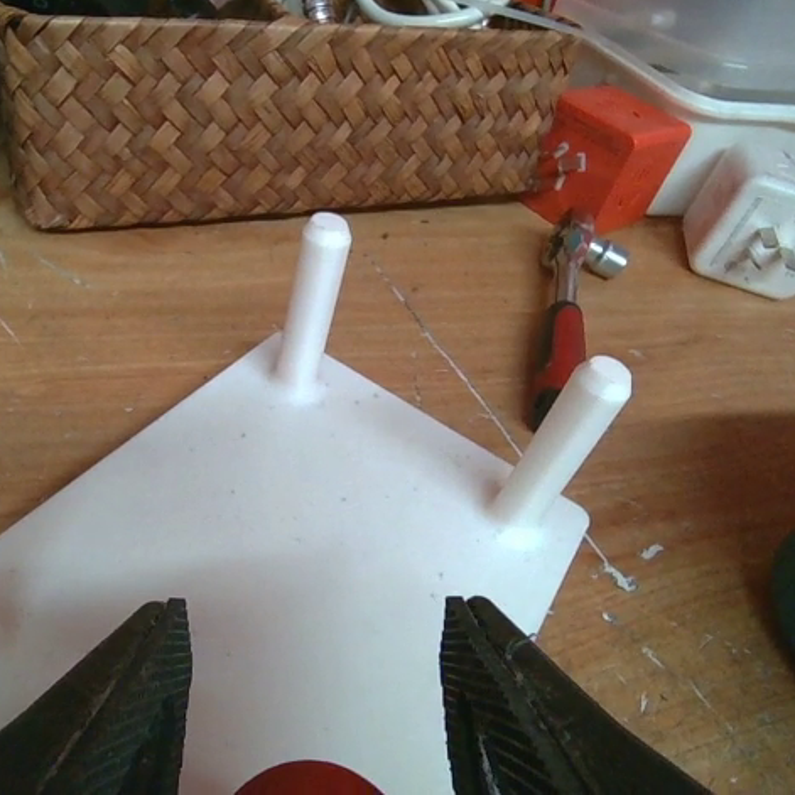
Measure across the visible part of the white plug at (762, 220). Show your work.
Actual size ≈ 7.4 cm
Edges: (750, 290), (775, 149)
Size in pixels = √((775 − 750)² + (290 − 149)²) = 143 px
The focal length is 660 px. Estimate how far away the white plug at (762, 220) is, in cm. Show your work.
Distance = focal length × actual size ÷ size in pixels = 660 × 7.4 ÷ 143 = 34.2 cm
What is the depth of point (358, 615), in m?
0.162
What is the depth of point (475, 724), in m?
0.078
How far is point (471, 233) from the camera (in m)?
0.343
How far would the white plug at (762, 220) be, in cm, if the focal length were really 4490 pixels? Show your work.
Distance = focal length × actual size ÷ size in pixels = 4490 × 7.4 ÷ 143 = 232.3 cm
